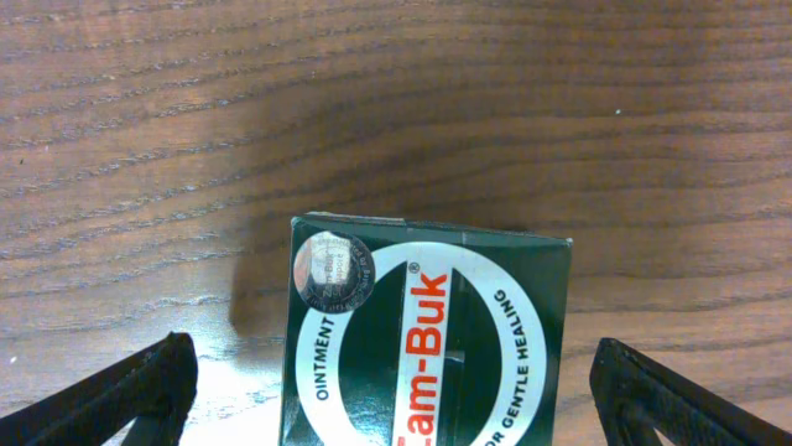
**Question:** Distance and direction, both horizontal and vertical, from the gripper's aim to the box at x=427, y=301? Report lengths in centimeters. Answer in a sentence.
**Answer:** To line the gripper up with the box at x=427, y=301, it should move 0.8 centimeters right and 1.9 centimeters up.

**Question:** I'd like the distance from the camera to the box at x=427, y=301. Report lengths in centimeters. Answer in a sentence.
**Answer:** From the lens, the box at x=427, y=301 is about 8.7 centimeters away.

